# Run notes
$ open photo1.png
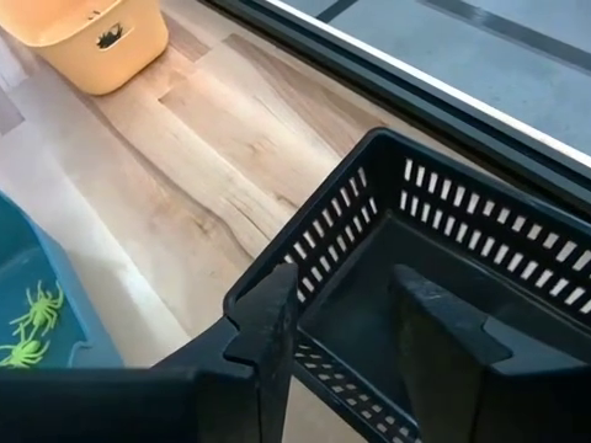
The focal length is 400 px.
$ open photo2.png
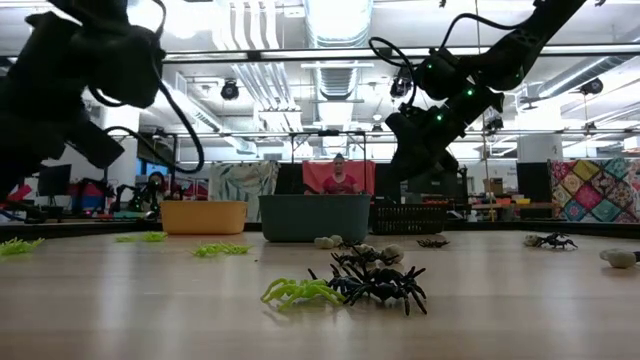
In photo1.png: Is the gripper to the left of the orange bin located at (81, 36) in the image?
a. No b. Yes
a

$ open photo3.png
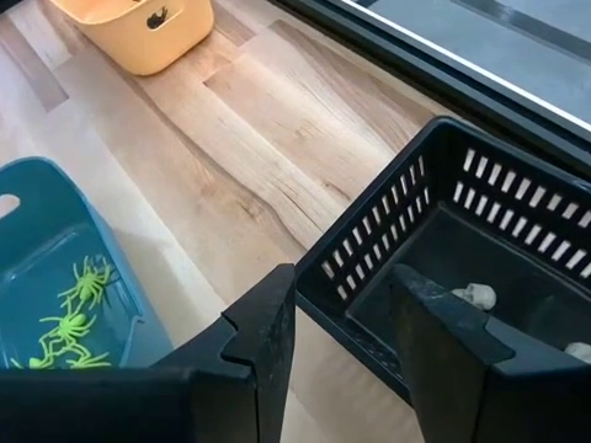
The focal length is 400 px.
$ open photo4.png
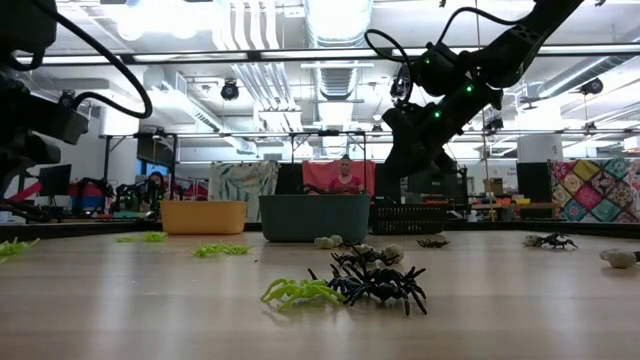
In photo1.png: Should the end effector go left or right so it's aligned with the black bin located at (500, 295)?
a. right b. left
a

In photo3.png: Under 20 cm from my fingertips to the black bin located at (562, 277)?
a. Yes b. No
a

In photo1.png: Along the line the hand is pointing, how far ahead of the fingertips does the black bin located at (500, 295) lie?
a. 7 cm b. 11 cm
a

